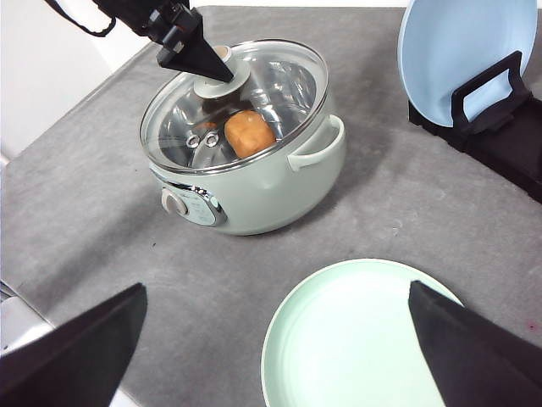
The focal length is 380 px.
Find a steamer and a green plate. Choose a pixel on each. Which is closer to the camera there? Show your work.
Steamer: at (272, 194), depth: about 42.1 cm
Green plate: at (356, 338), depth: about 37.8 cm
Depths: 37.8 < 42.1
Closer to the camera: green plate
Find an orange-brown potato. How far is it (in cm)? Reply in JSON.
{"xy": [249, 132], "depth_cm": 48.1}
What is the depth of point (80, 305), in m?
0.510
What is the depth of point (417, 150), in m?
0.513
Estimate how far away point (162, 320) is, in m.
0.461
